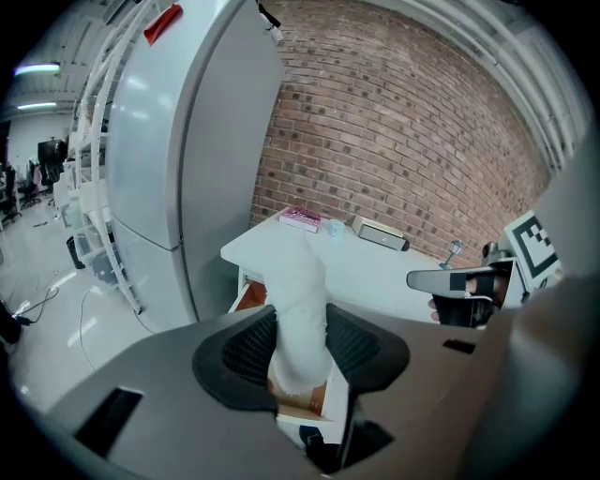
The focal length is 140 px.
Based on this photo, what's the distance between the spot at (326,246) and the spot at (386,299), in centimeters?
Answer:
Looks like 24 centimeters.
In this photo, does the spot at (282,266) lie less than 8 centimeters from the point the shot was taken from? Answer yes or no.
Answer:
no
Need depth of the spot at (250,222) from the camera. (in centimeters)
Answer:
90 centimeters from the camera.
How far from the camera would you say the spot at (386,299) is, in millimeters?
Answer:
It's roughly 274 millimeters from the lens.
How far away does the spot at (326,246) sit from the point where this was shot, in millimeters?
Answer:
Close to 459 millimeters.
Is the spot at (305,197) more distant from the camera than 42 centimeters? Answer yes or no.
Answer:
yes
